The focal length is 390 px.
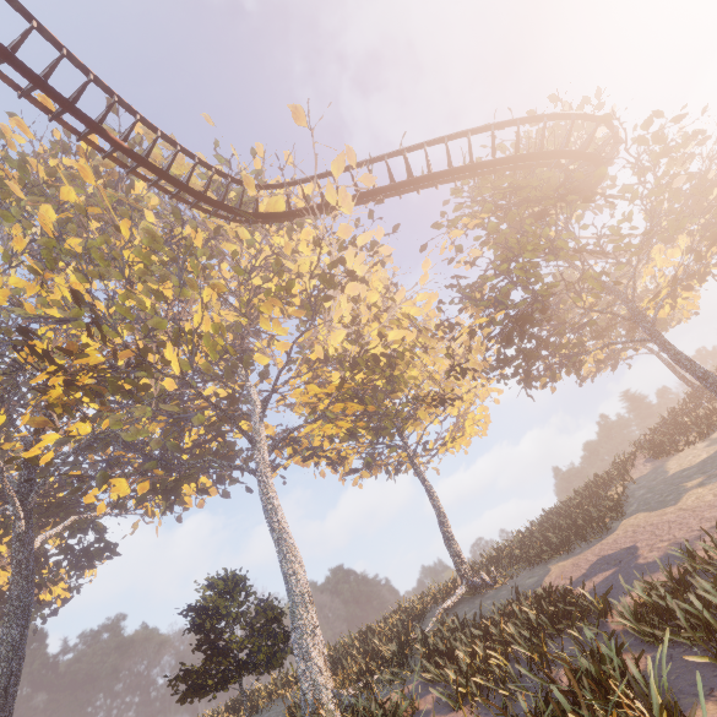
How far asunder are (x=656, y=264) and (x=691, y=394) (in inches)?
531

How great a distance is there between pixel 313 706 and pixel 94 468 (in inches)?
1143

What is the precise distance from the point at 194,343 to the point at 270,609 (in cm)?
1240

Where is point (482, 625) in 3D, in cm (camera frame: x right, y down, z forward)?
(462, 1003, 1482)

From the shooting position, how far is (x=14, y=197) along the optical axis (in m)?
26.0

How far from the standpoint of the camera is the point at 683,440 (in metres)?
24.3

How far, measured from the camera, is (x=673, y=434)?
26.9m

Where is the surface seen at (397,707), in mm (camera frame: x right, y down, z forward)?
(1082, 9811, 11037)

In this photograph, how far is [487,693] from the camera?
10393mm

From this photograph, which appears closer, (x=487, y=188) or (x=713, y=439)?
(x=487, y=188)

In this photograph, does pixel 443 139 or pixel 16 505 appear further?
pixel 16 505

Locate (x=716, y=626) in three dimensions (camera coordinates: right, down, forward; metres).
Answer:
(6.33, 4.76, 7.07)

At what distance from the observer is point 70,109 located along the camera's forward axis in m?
13.0

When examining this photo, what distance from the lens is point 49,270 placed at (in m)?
18.6

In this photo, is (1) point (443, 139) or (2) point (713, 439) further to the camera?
(2) point (713, 439)

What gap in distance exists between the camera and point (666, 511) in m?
17.0

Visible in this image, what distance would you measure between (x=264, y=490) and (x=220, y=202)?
14233mm

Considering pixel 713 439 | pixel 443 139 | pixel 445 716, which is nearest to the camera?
pixel 445 716

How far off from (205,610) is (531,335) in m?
18.7

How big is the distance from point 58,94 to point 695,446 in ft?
113

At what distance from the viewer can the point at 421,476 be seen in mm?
25856

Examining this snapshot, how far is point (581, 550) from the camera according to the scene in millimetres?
18520

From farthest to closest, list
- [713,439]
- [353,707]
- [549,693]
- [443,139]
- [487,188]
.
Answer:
[713,439], [487,188], [443,139], [353,707], [549,693]
